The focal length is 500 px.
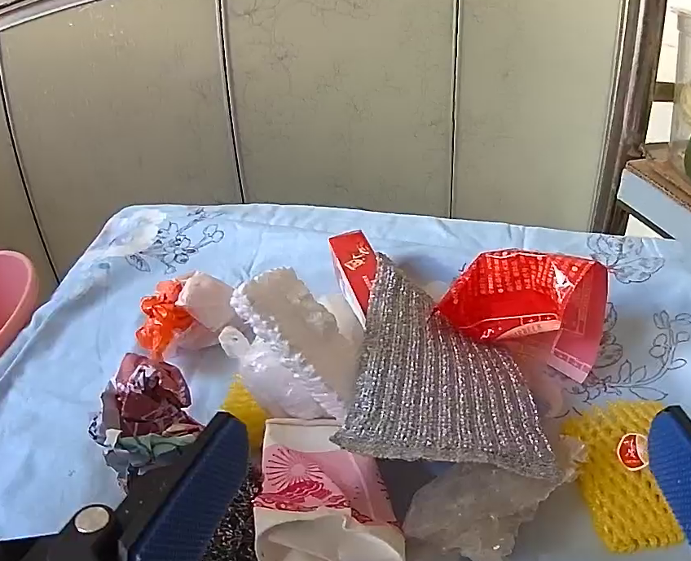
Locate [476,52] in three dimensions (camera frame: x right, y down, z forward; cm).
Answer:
(21.8, -40.6, 80.2)

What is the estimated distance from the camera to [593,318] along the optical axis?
0.221 meters

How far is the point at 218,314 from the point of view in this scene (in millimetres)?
292

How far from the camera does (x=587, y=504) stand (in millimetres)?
188

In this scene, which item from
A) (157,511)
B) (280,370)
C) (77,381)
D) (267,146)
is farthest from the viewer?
(267,146)

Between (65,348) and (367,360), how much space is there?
0.235 metres

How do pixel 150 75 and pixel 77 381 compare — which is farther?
pixel 150 75

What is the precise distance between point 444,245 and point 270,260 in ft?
0.427

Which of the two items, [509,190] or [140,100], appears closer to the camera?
[140,100]

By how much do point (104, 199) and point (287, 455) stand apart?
749 mm

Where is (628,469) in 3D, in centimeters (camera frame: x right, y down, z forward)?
(12.1, 8.6, 18.4)

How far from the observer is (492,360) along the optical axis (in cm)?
23.1

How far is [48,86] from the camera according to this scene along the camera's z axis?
2.189 ft

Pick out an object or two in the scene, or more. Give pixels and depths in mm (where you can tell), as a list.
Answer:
- steel scourer (244, 557): 173 mm
- pink-and-white wrapper (325, 508): 158 mm
- silver mesh cloth (439, 394)
- red foil bag (529, 304): 230 mm
- yellow foam net (618, 484)

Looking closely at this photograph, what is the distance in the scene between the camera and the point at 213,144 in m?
0.797

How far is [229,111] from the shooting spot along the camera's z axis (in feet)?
2.536

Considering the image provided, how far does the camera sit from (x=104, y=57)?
0.670 meters

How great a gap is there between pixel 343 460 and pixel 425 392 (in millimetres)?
45
